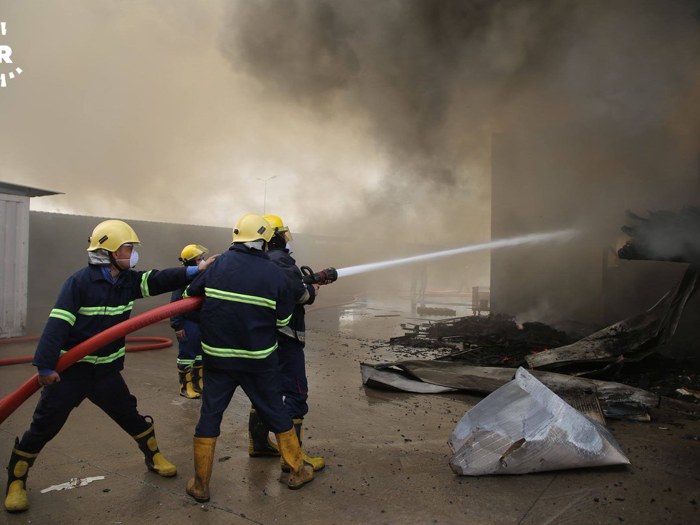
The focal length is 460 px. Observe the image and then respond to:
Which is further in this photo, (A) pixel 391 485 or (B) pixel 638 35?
(B) pixel 638 35

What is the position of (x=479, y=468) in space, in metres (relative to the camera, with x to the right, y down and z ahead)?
(0.75, 1.20, 2.69)

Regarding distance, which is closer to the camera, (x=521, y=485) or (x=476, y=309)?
(x=521, y=485)

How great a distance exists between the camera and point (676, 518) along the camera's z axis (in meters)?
2.25

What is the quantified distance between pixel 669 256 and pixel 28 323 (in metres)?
11.8

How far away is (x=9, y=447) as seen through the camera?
122 inches

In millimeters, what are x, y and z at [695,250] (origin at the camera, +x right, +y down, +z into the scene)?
(4028, -142, 5409)

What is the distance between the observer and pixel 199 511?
2333mm

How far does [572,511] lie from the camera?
7.61 ft

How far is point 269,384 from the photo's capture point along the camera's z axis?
2510mm

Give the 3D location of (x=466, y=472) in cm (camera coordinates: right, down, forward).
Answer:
(68, 124, 271)

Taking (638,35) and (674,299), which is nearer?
(674,299)

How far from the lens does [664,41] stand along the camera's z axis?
9.38 meters

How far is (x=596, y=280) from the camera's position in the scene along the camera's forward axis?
399 inches

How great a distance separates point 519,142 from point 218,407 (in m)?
11.3

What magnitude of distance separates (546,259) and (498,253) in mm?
1229

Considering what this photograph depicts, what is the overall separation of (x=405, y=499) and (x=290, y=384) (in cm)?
97

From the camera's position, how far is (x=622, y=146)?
9.91 metres

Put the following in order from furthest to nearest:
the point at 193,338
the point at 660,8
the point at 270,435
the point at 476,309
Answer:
the point at 476,309 > the point at 660,8 > the point at 193,338 > the point at 270,435

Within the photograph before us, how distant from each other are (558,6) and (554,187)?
13.1 feet

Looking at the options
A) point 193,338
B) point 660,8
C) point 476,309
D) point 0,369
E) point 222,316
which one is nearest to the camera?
point 222,316

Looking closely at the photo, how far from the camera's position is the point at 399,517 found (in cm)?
230

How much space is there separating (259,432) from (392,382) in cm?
208
